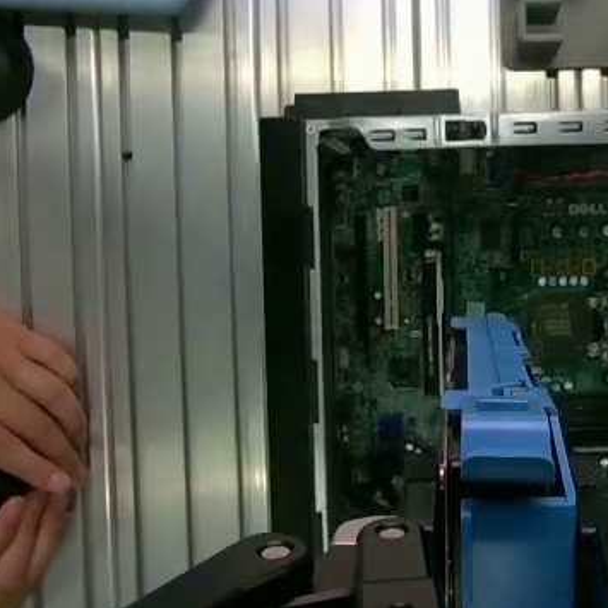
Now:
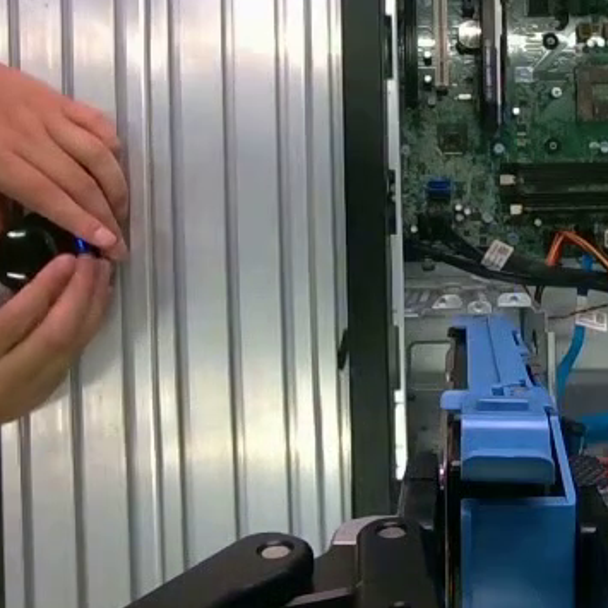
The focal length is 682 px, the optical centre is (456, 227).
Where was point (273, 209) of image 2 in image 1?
[229, 434]
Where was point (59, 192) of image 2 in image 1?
[14, 442]
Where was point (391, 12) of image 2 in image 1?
[316, 354]
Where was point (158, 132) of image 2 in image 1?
[116, 357]
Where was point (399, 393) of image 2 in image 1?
out of view
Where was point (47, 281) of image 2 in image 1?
out of view
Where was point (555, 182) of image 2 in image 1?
hidden
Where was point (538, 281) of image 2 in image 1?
hidden
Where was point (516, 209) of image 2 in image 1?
hidden
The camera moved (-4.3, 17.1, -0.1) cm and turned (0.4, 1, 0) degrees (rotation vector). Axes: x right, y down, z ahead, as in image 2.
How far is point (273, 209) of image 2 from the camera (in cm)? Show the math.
In image 1: (229, 434)
Lens distortion: small
With the camera's turn undone = (229, 434) rotated by (-0.4, -1, 0) degrees = (215, 440)
Disparity in y = 440 - 209 = 231 px
Pixels from centre = 440 - 227 = 213 px
Depth = (focal length · move down - pixels from centre · move ahead) / disparity = (682 · 17.1 - 213 · (-0.1)) / 231 = (11662.2 - (-21.3)) / 231 = 11683.5 / 231 = 50.6 cm
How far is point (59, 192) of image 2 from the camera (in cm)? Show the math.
In image 1: (14, 442)
Lens distortion: too large to triangulate
Estimated depth ≈ 45.1 cm
